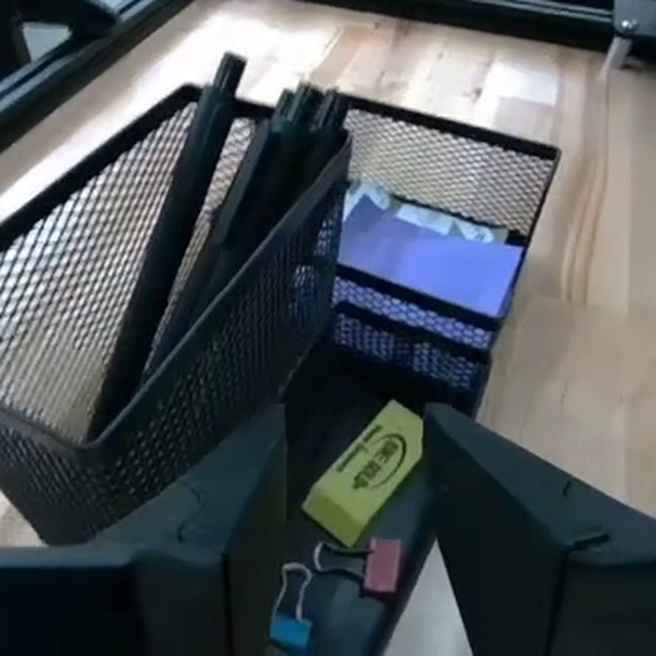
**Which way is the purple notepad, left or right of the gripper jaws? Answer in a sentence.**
Relative to my fingers, the purple notepad is on my right.

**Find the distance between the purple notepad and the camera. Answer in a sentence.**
The picture puts the purple notepad at a depth of 24.4 centimeters.

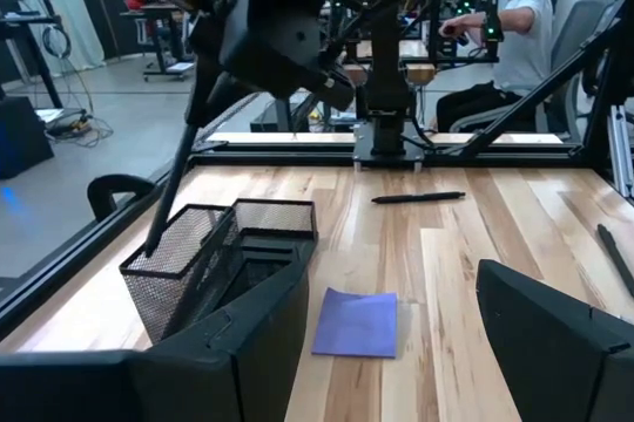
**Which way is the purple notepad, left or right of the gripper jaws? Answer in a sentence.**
Relative to my fingers, the purple notepad is on my left.

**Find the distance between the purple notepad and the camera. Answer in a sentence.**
The picture puts the purple notepad at a depth of 36.9 centimeters.

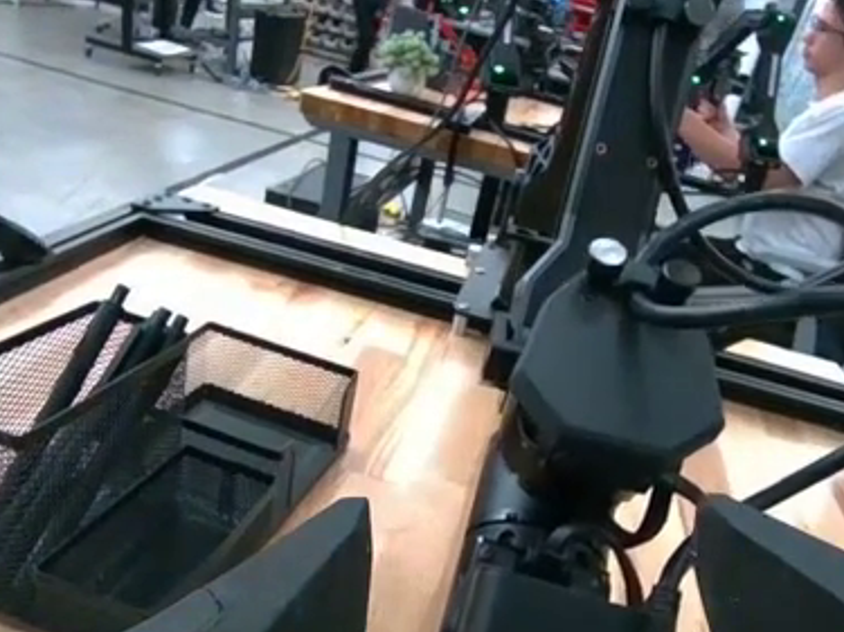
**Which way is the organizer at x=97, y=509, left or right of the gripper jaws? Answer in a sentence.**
Relative to my fingers, the organizer at x=97, y=509 is on my left.

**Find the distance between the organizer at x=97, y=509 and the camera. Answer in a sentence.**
The picture puts the organizer at x=97, y=509 at a depth of 32.7 centimeters.

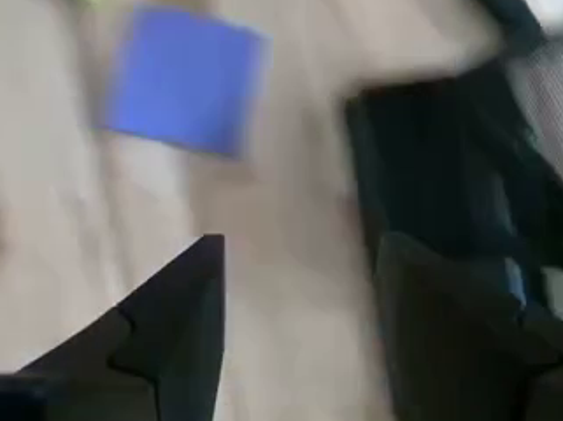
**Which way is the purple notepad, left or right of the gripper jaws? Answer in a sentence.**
Relative to my fingers, the purple notepad is on my left.

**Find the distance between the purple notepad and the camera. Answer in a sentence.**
The picture puts the purple notepad at a depth of 32.6 centimeters.

